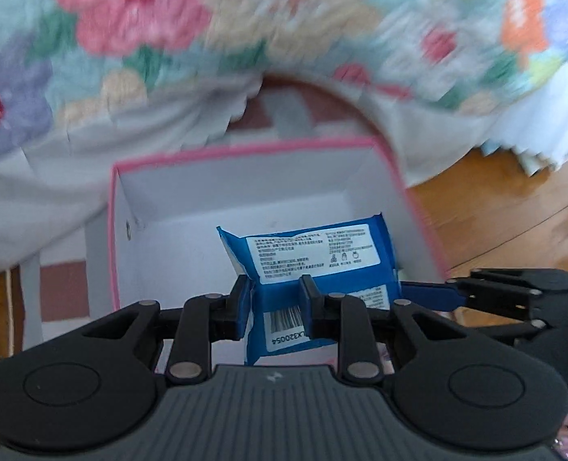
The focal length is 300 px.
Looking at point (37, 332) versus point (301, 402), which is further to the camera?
point (37, 332)

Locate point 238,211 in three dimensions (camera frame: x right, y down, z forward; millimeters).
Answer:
(-55, -24, 367)

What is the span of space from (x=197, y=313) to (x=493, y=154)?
79.2 centimetres

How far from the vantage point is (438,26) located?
220mm

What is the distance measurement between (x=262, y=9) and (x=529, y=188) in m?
0.79

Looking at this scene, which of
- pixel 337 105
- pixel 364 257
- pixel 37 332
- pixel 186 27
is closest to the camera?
pixel 364 257

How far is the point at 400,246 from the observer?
322mm

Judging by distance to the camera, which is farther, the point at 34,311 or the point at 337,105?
the point at 337,105

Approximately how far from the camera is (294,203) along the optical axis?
39.2 centimetres

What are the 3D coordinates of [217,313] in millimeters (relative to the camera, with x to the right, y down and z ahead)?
(-23, 29, 101)

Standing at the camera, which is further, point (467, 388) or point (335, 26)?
point (335, 26)

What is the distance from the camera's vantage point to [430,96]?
0.31m

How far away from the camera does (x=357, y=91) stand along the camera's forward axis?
0.32 meters

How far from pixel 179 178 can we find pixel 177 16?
0.16 meters

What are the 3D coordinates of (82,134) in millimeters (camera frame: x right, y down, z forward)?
(-209, -97, 251)

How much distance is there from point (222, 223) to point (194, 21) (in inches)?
8.91

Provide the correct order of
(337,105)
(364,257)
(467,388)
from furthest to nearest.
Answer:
1. (337,105)
2. (364,257)
3. (467,388)

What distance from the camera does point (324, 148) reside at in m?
0.31

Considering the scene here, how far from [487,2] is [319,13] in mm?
174

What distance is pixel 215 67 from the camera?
0.889 feet

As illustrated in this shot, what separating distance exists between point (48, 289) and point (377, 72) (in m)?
0.44

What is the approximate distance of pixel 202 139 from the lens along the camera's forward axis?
35.9 cm

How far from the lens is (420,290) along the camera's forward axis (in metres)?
0.18
